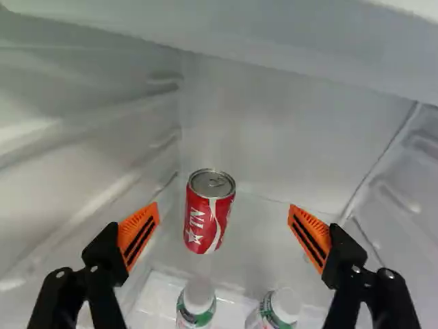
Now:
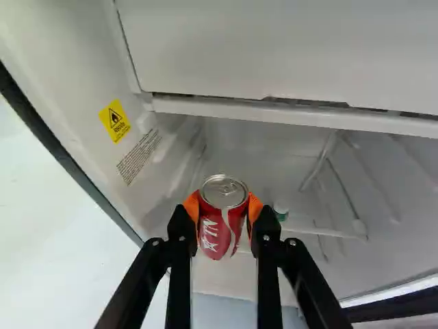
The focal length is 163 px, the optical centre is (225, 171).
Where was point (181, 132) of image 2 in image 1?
[100, 132]
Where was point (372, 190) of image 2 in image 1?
out of view
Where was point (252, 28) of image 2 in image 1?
out of view
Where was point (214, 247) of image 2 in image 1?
moved
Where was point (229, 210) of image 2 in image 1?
moved
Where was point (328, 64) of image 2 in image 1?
out of view
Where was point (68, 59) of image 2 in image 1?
out of view
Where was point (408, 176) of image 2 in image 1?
out of view
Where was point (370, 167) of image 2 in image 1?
out of view
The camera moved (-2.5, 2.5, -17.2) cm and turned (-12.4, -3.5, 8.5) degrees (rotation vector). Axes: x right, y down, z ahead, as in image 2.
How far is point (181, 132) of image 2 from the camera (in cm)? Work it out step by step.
In image 1: (100, 132)
Lens distortion: small
With the camera's turn undone = (100, 132) rotated by (12.4, 3.5, -8.5) degrees = (101, 114)
Shift in x = 101 − 181 = -80 px
Pixels from centre = 101 − 225 = -124 px
Depth = (focal length × move right − pixels from centre × move ahead) / shift = (163 × (-2.5) − (-124) × (-17.2)) / (-80) = (-407.5 − 2132.8) / (-80) = -2540.3 / (-80) = 31.8 cm
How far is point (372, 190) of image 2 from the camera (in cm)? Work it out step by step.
In image 1: out of view, so can't triangulate
Depth ≈ 32.0 cm
